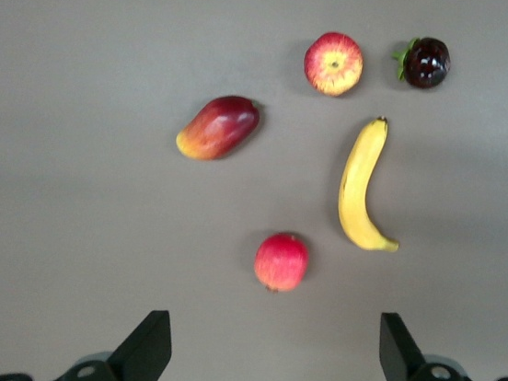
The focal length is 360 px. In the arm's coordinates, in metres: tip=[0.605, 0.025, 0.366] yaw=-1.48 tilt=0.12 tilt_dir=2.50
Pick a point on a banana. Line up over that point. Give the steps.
Banana: at (359, 228)
Where the gripper would land: (310, 194)
Offset right in the picture ≈ 0.069 m
Offset up in the picture ≈ -0.042 m
Picture right, in the arm's axes = (cos(yaw), sin(yaw)) = (cos(-1.48), sin(-1.48)) = (0.091, -0.996)
Picture up, in the arm's axes = (-sin(yaw), cos(yaw)) = (0.996, 0.091)
Move = offset right × picture right + offset up × picture up = 0.069 × (0.091, -0.996) + (-0.042) × (0.996, 0.091) = (-0.036, -0.073) m
Goal = tip + move = (0.605, 0.025) + (-0.036, -0.073) = (0.569, -0.048) m
Length of the move = √((-0.036)² + (-0.073)²) = 0.081 m
Already lined up (within 0.02 m)? 0.081 ≥ 0.02, so no
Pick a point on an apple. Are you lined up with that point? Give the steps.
Apple: at (334, 61)
Where the gripper would land: (310, 194)
Offset right in the picture ≈ 0.034 m
Offset up in the picture ≈ 0.175 m
Picture right, in the arm's axes = (cos(yaw), sin(yaw)) = (cos(-1.48), sin(-1.48)) = (0.091, -0.996)
Picture up, in the arm's axes = (-sin(yaw), cos(yaw)) = (0.996, 0.091)
Move = offset right × picture right + offset up × picture up = 0.034 × (0.091, -0.996) + 0.175 × (0.996, 0.091) = (0.177, -0.018) m
Goal = tip + move = (0.605, 0.025) + (0.177, -0.018) = (0.782, 0.007) m
Length of the move = √(0.177² + (-0.018)²) = 0.178 m
Lined up (within 0.02 m)? 0.178 ≥ 0.02, so no
